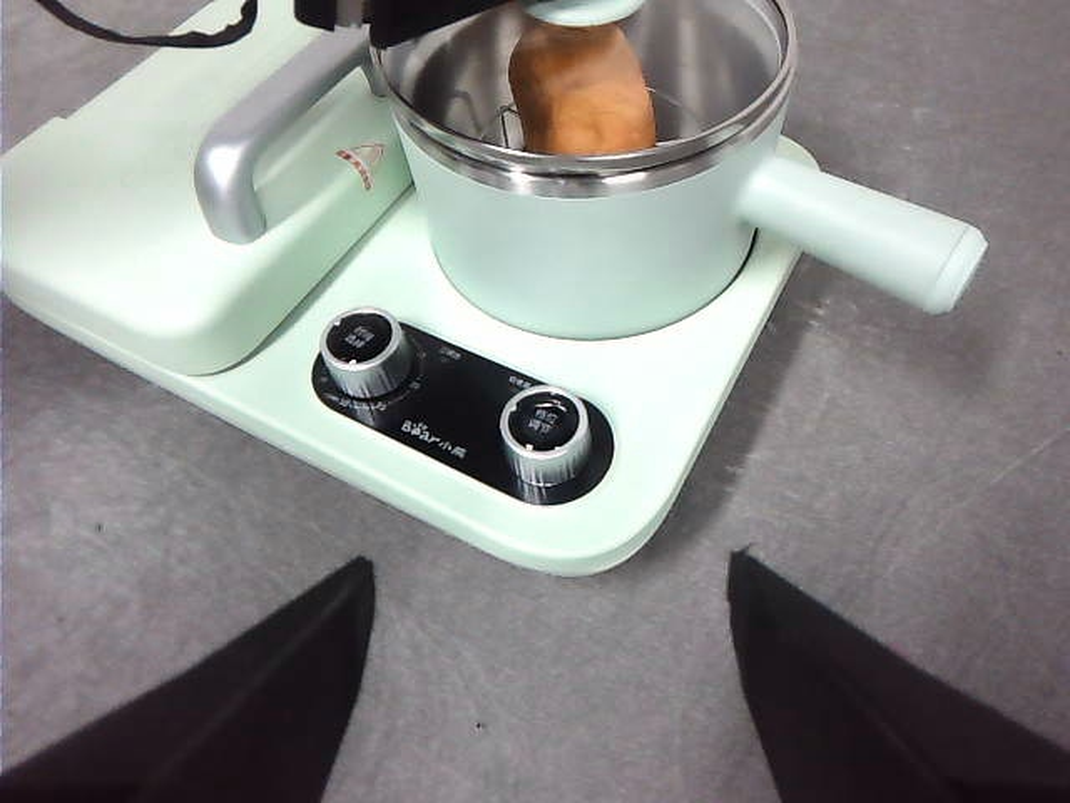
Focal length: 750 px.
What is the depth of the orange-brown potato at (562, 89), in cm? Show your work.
Physical size ≈ 5.5 cm
Edges: (514, 89), (646, 89)
Size in the image = 646 - 514 = 132 px
Distance = focal length × physical size / size in the image = 750 × 5.5 / 132 = 31.2 cm
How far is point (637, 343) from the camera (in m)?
0.32
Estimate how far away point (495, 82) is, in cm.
35.0
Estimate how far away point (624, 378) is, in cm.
31.1
